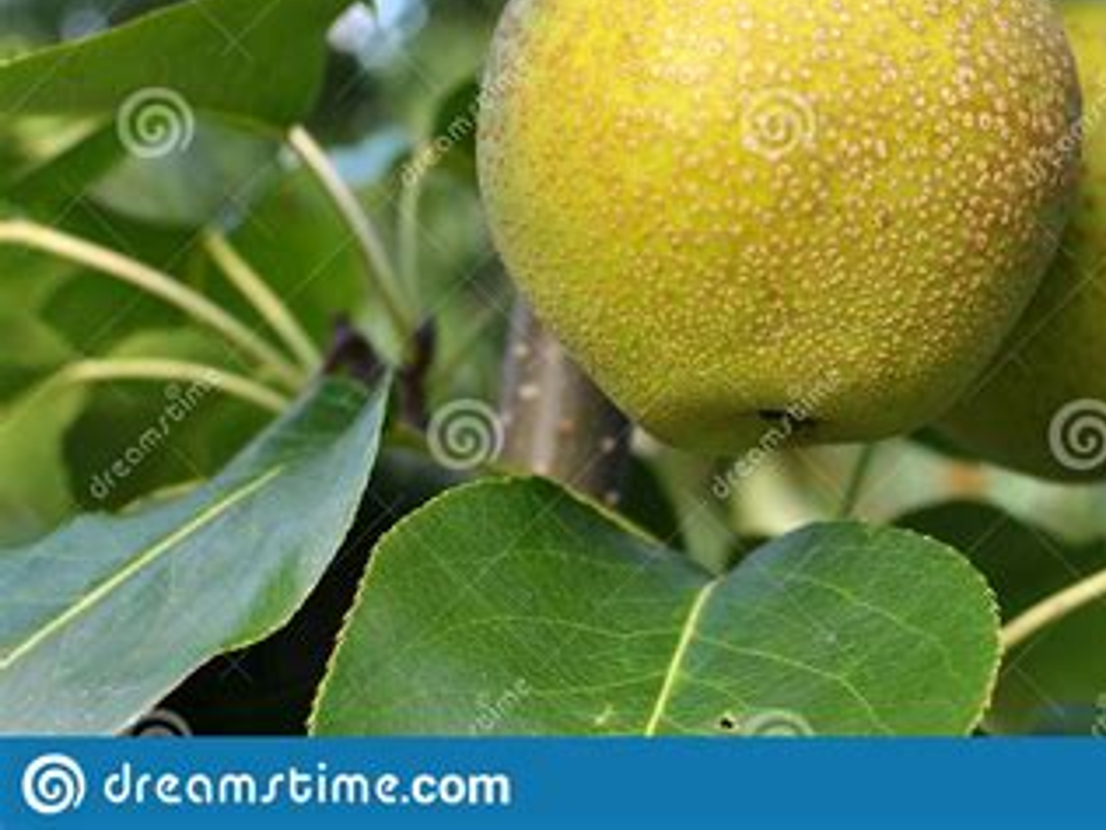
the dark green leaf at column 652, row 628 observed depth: 42.7 centimetres
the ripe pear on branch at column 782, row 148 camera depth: 40.6 centimetres
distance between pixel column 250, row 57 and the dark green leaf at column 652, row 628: 12.5 centimetres
